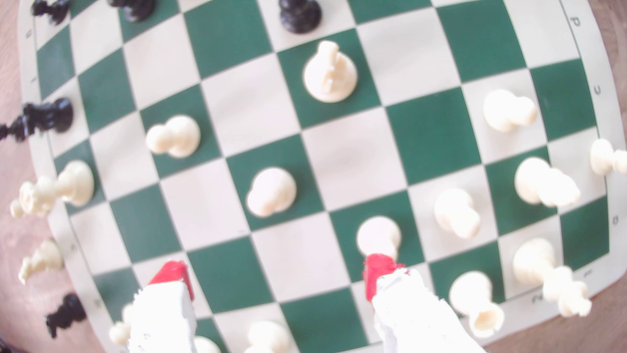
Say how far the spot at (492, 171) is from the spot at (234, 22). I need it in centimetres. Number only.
13.4
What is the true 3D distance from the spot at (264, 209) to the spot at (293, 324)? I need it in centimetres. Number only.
7.1
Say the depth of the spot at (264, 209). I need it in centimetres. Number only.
14.9
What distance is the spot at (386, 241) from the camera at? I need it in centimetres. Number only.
16.4
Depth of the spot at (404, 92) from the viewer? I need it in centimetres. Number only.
16.6
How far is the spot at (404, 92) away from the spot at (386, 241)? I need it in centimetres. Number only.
6.3
